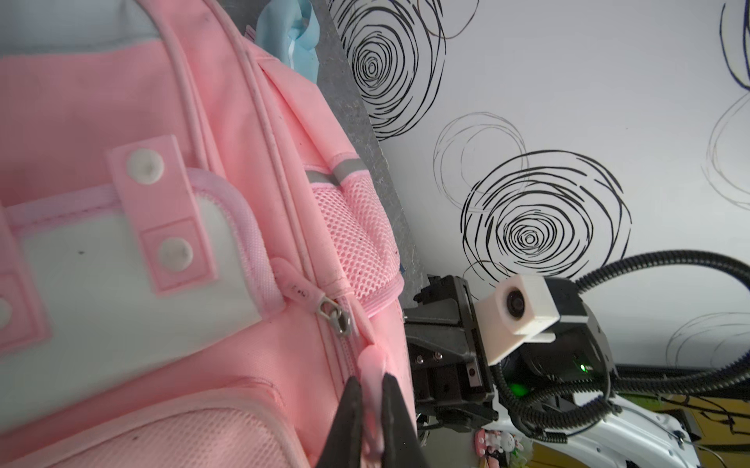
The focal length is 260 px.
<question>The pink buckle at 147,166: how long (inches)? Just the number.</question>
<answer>2.0</answer>
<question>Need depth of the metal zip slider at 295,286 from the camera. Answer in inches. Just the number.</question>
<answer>4.1</answer>
